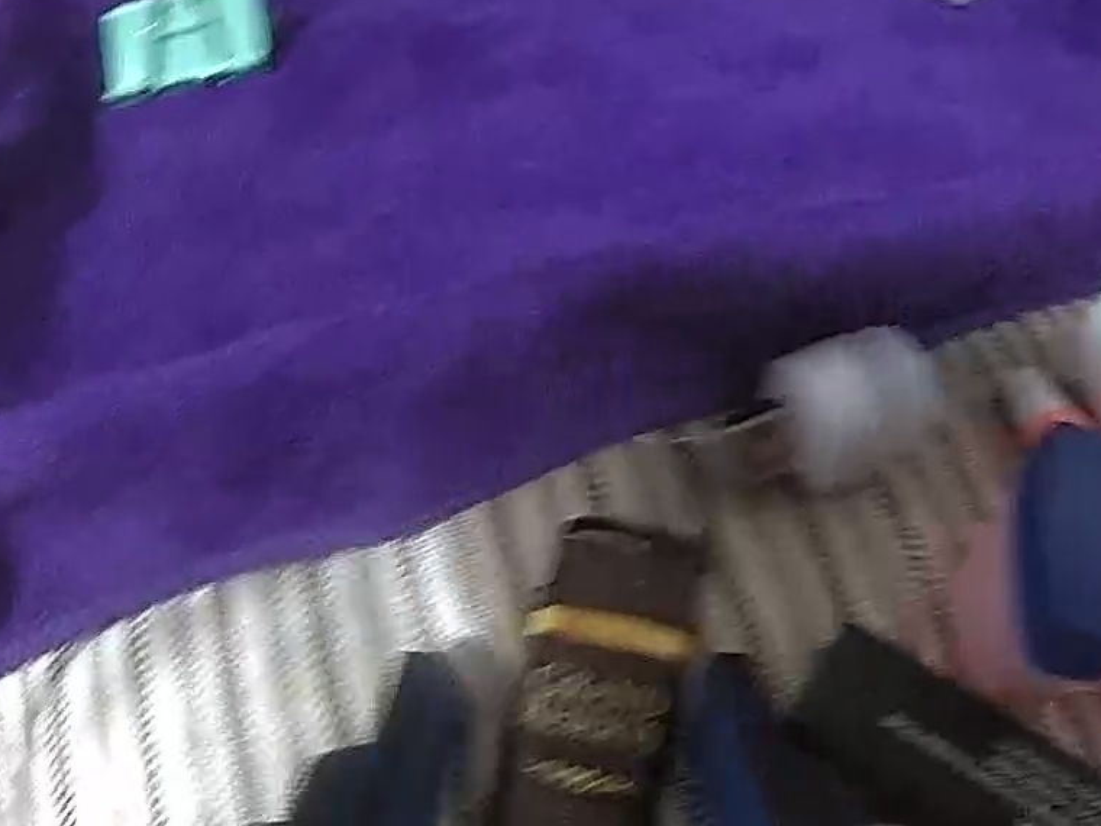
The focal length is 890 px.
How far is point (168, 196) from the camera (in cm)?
17.9
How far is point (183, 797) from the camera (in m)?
0.117
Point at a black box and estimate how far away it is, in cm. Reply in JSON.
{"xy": [1006, 767], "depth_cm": 10.8}
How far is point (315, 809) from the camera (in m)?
0.087
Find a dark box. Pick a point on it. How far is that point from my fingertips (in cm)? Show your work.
Where the fingertips would meet: at (571, 682), depth: about 13.1 cm
Dark box: at (571, 810), depth: about 11.0 cm
Ahead = object depth - fingertip depth = 11.0 - 13.1 = -2.1 cm
Right of the fingertips: about 0.0 cm
Down from the fingertips: about 1.2 cm
Total distance = sqrt(ahead^2 + right^2 + down^2) = sqrt((-2.1)^2 + 0.0^2 + 1.2^2) = 2.4 cm
